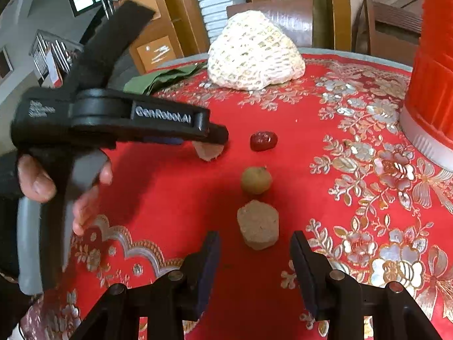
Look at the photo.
Suppose the robot wants the red cloth seen at 386,216 to leave its view as fast as possible. Should it rotate the camera left or right?
a) right
b) left
Answer: b
One statement says the green cloth seen at 148,83 is right of the image centre; another says it is left. Which should be accepted, the second or the first?
a) the second
b) the first
Answer: a
